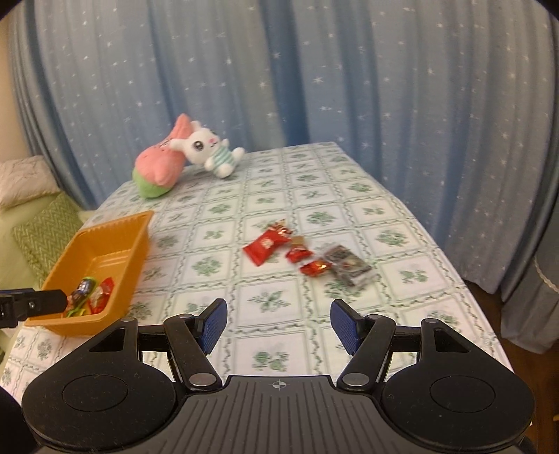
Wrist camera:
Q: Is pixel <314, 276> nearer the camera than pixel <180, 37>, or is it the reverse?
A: Pixel <314, 276> sits closer.
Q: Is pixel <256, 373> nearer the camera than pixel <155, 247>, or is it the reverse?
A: Pixel <256, 373> sits closer.
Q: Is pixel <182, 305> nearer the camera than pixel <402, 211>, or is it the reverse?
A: Pixel <182, 305> sits closer.
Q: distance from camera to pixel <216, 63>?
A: It's 755 millimeters away.
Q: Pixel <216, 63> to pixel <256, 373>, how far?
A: Around 942 millimeters.
